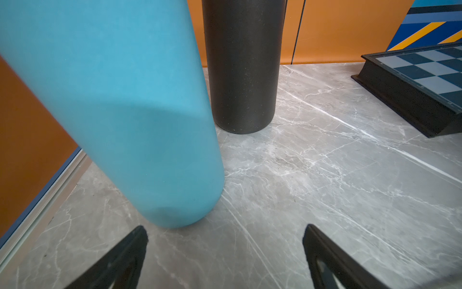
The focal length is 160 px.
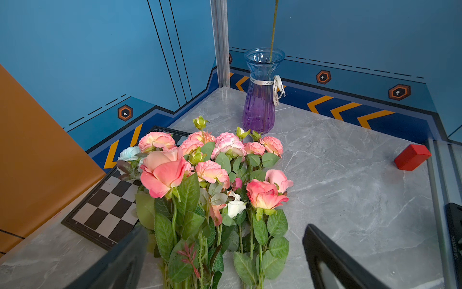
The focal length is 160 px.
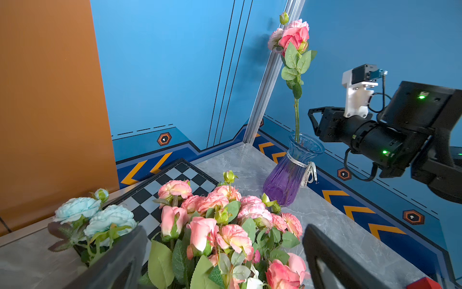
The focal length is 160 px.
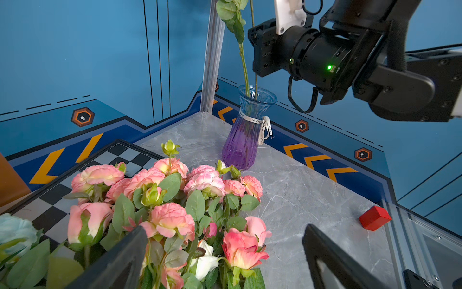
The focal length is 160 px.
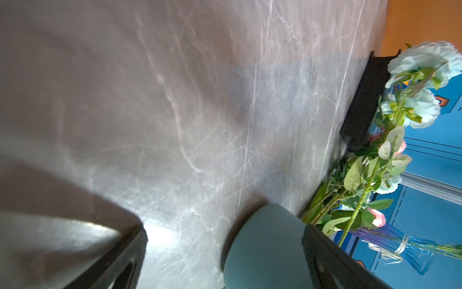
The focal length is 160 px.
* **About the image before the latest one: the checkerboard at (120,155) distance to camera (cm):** 41
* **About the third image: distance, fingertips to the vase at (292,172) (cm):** 43
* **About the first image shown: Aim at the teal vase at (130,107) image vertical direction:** up
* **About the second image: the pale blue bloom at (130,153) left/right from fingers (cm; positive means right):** -22
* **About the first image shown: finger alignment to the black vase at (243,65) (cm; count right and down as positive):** 2, -8
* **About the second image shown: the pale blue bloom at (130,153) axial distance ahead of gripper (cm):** 26
